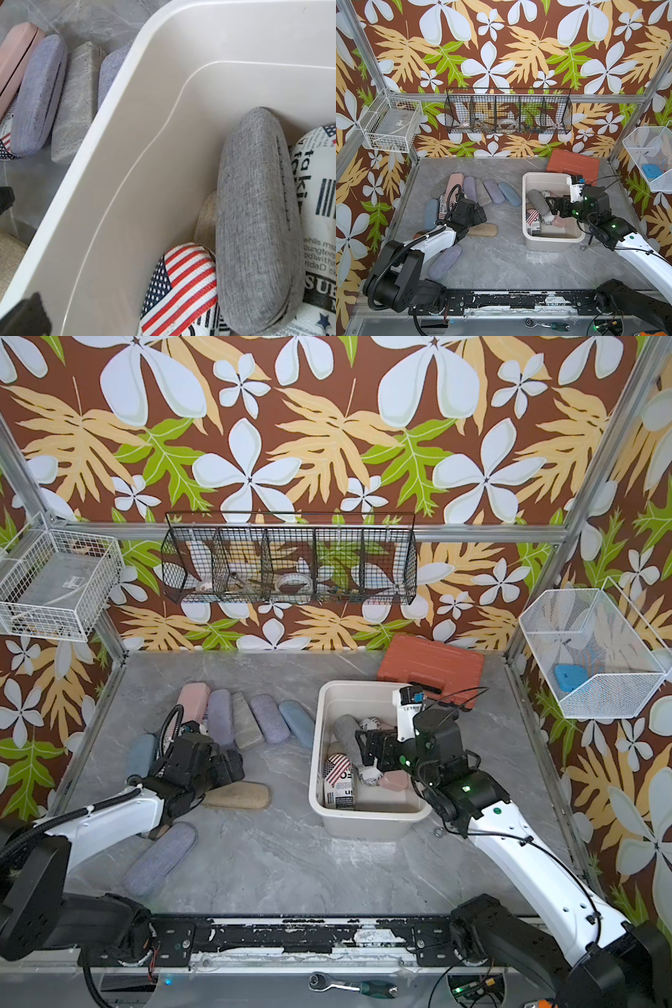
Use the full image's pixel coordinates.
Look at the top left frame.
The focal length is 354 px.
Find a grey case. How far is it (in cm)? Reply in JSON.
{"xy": [257, 223], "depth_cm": 21.0}
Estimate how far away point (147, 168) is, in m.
0.24
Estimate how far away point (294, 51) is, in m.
0.23
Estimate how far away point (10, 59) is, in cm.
48.1
